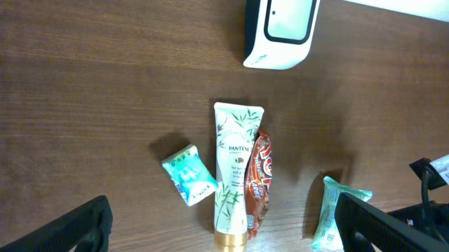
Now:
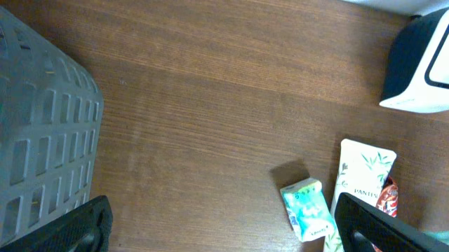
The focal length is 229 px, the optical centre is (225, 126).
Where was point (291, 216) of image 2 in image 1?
[176, 185]
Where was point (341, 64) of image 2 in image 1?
[203, 31]
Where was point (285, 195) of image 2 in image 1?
[164, 165]
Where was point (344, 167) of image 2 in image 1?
[219, 129]
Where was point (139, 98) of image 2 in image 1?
out of view
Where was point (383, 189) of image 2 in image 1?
[255, 142]
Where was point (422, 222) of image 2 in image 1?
[299, 165]
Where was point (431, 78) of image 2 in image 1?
[270, 34]
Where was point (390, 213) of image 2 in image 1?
[265, 162]
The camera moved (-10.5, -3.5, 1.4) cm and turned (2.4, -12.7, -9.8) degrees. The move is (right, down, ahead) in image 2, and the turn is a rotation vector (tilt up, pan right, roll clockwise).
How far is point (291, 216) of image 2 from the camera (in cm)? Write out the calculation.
In image 1: (176, 185)
Lens distortion: small
With the camera's turn undone = (176, 185) rotated by (-2.4, 12.7, 9.8) degrees = (217, 189)
Parallax in x = 217 - 291 = -74 px
Pixels from centre = 217 - 225 = -8 px
Depth = (focal length × move right - pixels from centre × move ahead) / parallax = (229 × (-10.5) - (-8) × 1.4) / (-74) = (-2404.5 - (-11.2)) / (-74) = -2393.3 / (-74) = 32.3 cm
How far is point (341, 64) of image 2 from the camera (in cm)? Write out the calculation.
In image 1: (203, 31)
Lens distortion: small
With the camera's turn undone = (203, 31) rotated by (-2.4, 12.7, 9.8) degrees = (269, 43)
Parallax in x = 269 - 341 = -72 px
Pixels from centre = 269 - 225 = 44 px
Depth = (focal length × move right - pixels from centre × move ahead) / parallax = (229 × (-10.5) - 44 × 1.4) / (-72) = (-2404.5 - 61.6) / (-72) = -2466.1 / (-72) = 34.3 cm
